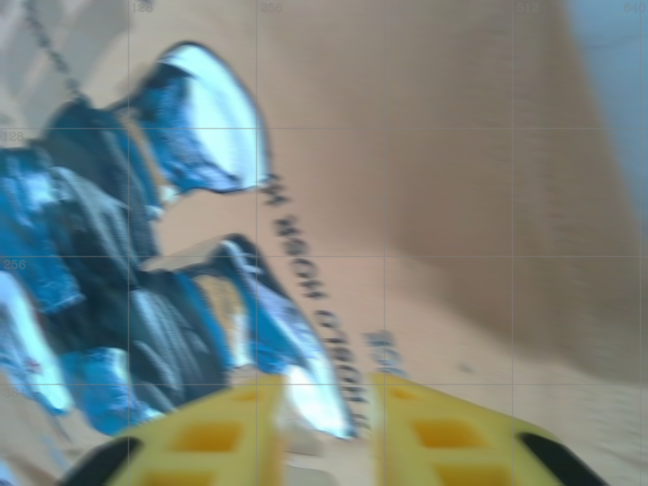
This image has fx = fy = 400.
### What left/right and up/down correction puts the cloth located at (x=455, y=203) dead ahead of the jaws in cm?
3.1 right, 3.9 up

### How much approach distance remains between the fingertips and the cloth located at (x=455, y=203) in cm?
2.3

